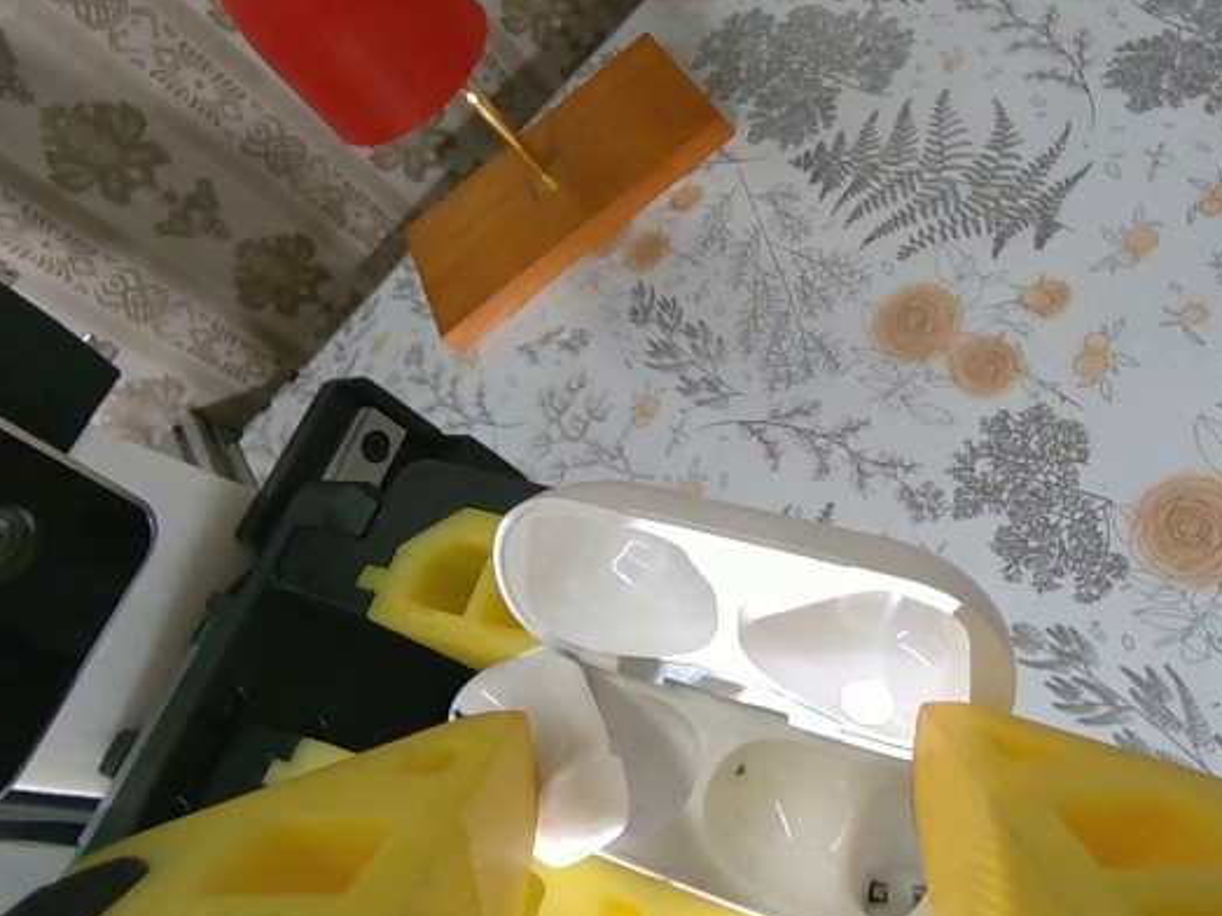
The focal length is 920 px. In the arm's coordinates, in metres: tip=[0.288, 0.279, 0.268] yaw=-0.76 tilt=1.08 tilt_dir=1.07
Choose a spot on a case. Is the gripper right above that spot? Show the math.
Case: pixel (734, 769)
Where the gripper would land: (752, 764)
Offset right in the image ≈ -0.002 m
Offset up in the image ≈ -0.001 m
Image right, in the arm's axes = (cos(yaw), sin(yaw)) = (cos(-0.76), sin(-0.76)) = (0.725, -0.689)
Image up, in the arm's axes = (-sin(yaw), cos(yaw)) = (0.689, 0.725)
Move = offset right * image right + offset up * image up = -0.002 * (0.725, -0.689) + (-0.001) * (0.689, 0.725) = (-0.002, 0.001) m
New position = tip + move = (0.288, 0.279) + (-0.002, 0.001) = (0.286, 0.280) m
Length of the move = sqrt((-0.002)^2 + 0.001^2) = 0.002 m
Lined up (within 0.02 m)? 0.002 < 0.02, so yes
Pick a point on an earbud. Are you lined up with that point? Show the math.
Earbud: pixel (547, 758)
Where the gripper would land: (752, 764)
Offset right in the image ≈ -0.018 m
Offset up in the image ≈ 0.000 m
Image right, in the arm's axes = (cos(yaw), sin(yaw)) = (cos(-0.76), sin(-0.76)) = (0.725, -0.689)
Image up, in the arm's axes = (-sin(yaw), cos(yaw)) = (0.689, 0.725)
Move = offset right * image right + offset up * image up = -0.018 * (0.725, -0.689) + 0.000 * (0.689, 0.725) = (-0.013, 0.012) m
New position = tip + move = (0.288, 0.279) + (-0.013, 0.012) = (0.275, 0.291) m
Length of the move = sqrt((-0.013)^2 + 0.012^2) = 0.018 m
Lined up (within 0.02 m)? 0.018 < 0.02, so yes
